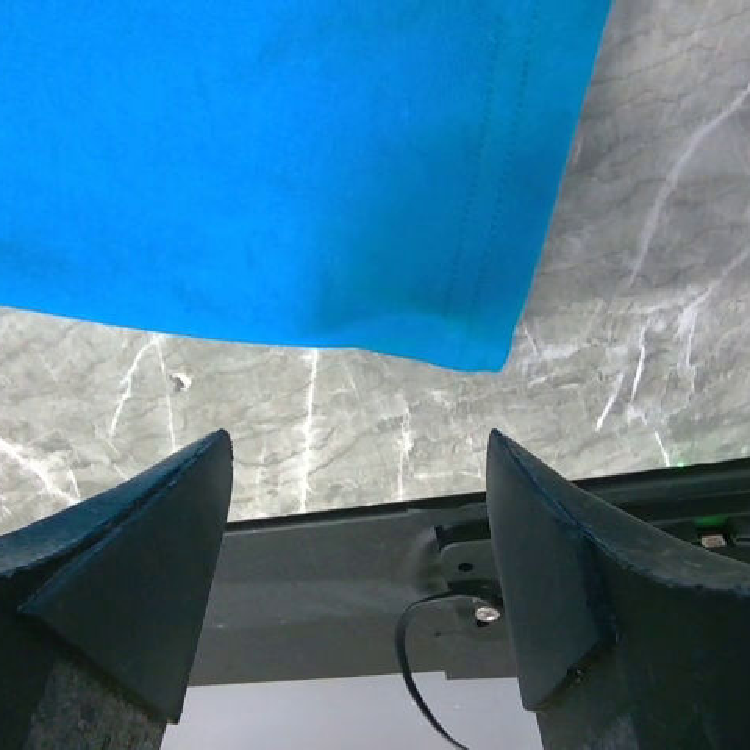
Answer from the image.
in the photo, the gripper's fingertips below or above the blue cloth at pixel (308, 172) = Below.
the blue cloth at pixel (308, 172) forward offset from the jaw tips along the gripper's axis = 7 cm.
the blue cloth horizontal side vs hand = Left.
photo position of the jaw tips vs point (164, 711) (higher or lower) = Higher.
